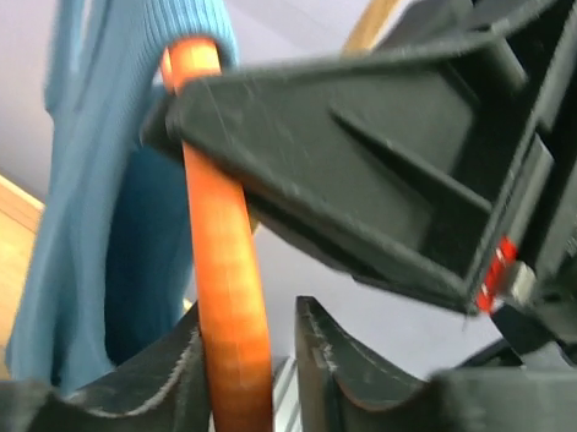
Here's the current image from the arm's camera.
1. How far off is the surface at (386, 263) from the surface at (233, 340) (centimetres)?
Around 4.1 centimetres, point to point.
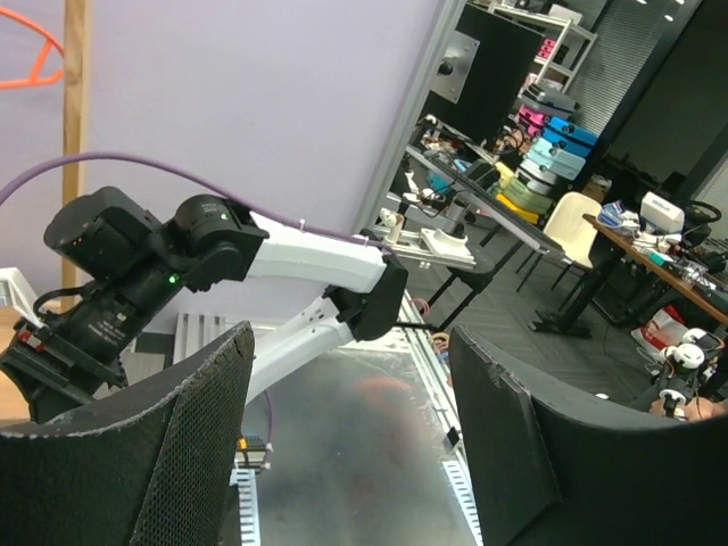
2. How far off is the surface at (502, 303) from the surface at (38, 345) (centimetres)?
Around 322.2 centimetres, point to point.
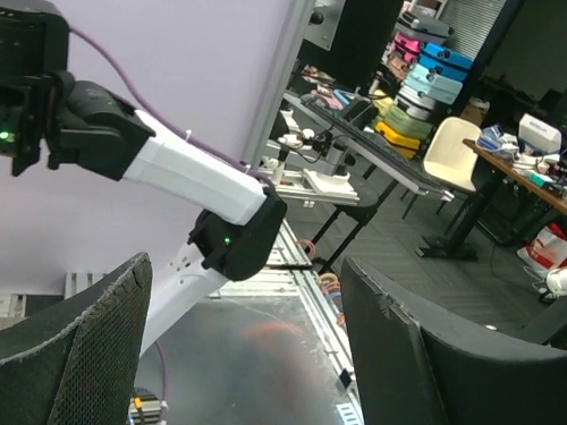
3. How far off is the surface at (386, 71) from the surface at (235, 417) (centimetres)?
Around 504.6 centimetres, point to point.
